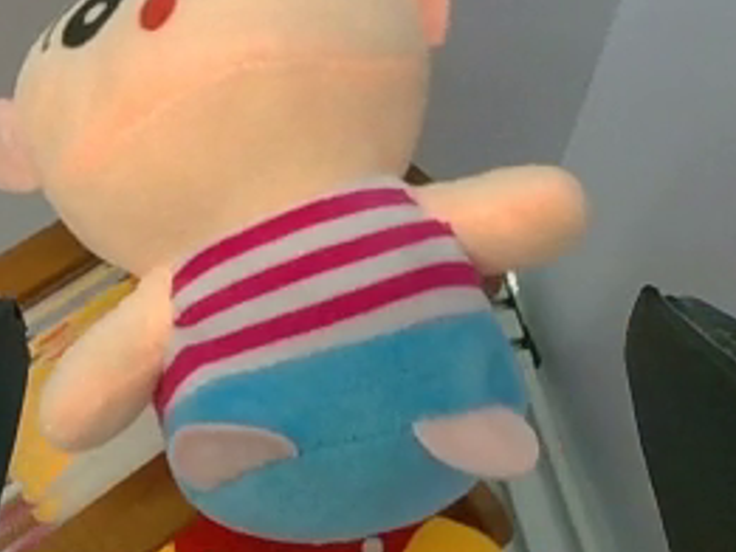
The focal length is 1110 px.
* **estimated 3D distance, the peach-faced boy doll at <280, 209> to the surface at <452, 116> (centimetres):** 33.9
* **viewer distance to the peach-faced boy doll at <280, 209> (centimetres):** 26.6
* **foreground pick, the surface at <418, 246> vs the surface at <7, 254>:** surface at <418, 246>
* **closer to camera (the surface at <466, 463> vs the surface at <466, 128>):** surface at <466, 463>
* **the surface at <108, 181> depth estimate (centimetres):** 26.9
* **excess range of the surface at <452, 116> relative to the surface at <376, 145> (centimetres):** 31.4
